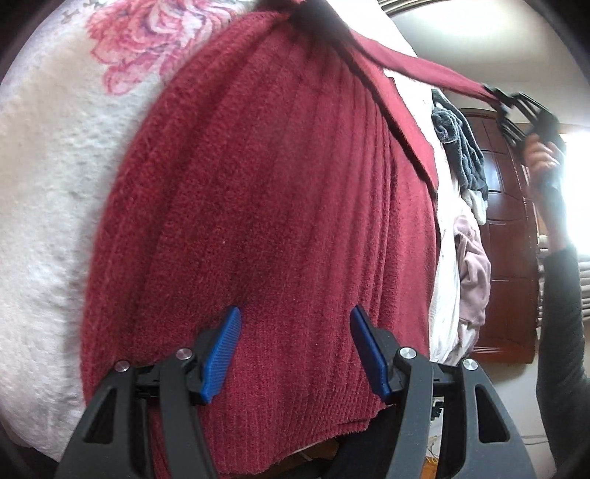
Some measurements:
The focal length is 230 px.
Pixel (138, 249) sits 0.066 metres from the camera.
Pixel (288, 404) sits 0.112 metres from the camera.
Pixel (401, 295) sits 0.234 metres from the camera.
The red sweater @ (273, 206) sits 0.110 metres from the camera.
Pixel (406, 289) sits 0.254 metres from the camera.
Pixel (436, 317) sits 0.438 metres from the camera.
